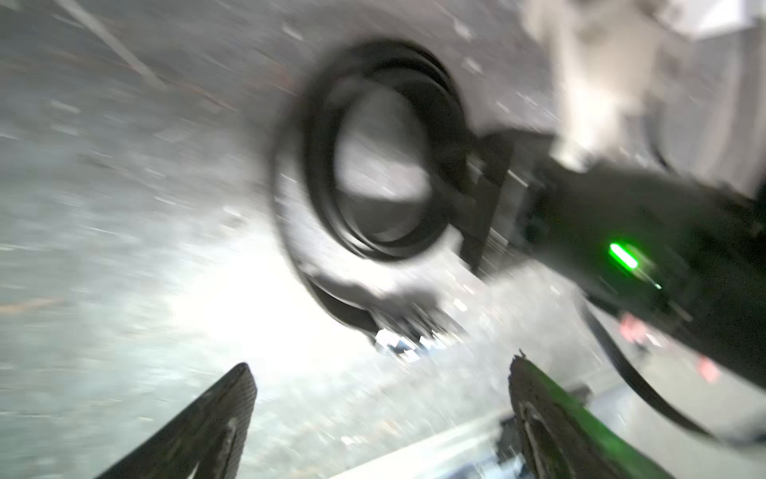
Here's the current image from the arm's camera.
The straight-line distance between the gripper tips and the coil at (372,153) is 14.4 cm.
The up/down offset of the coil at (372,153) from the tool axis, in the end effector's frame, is 4.7 cm up.
